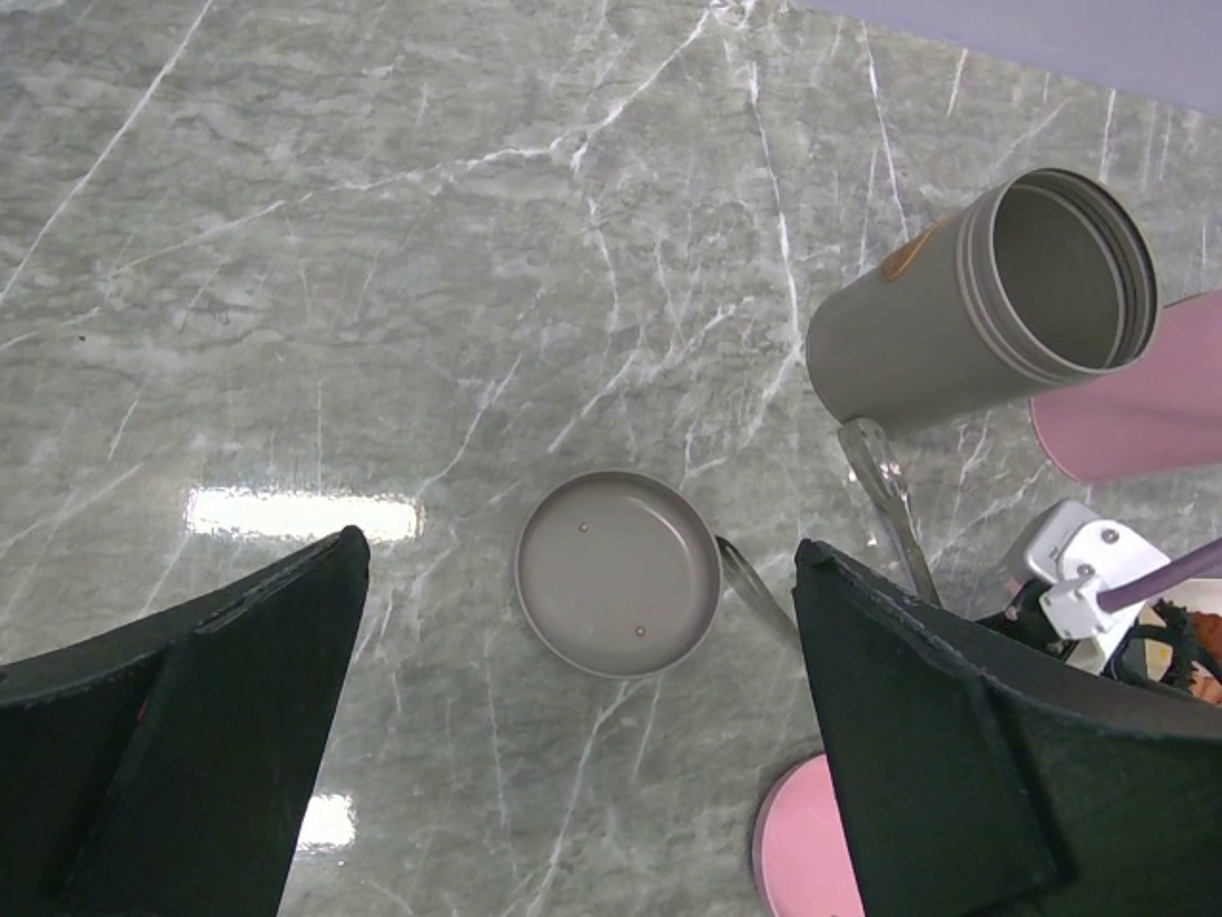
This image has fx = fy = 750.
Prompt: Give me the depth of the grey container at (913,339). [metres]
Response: 0.390 m or so.

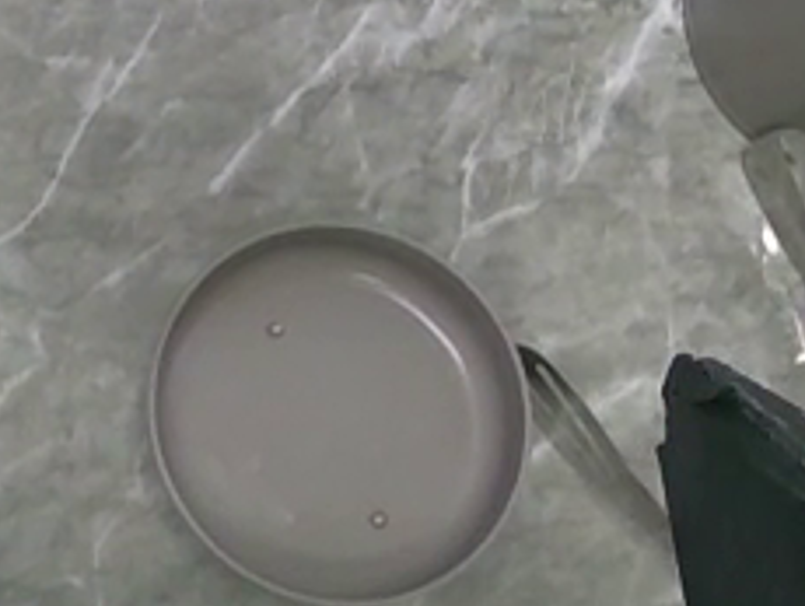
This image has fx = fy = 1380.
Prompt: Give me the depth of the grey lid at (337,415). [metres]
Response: 0.417 m or so.

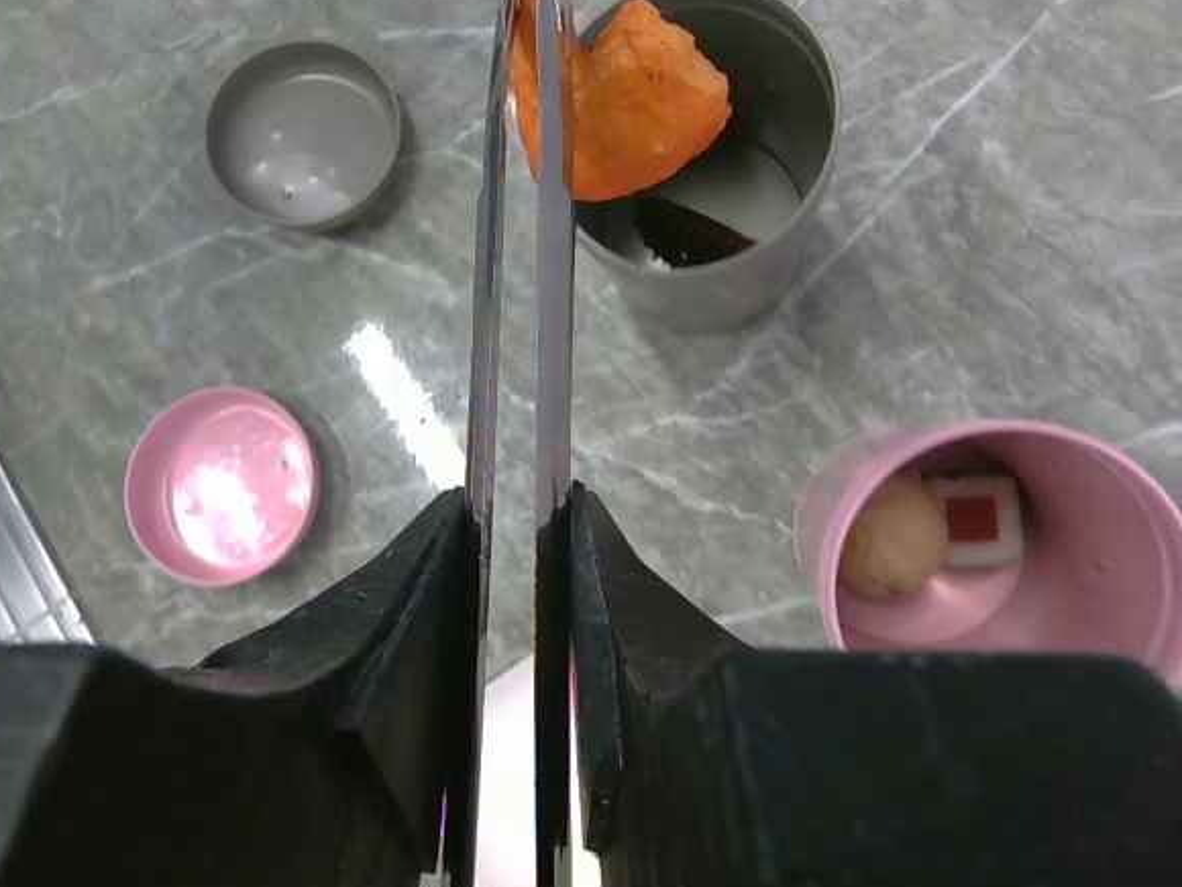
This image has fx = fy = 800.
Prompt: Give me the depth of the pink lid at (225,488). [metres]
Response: 0.473 m or so.

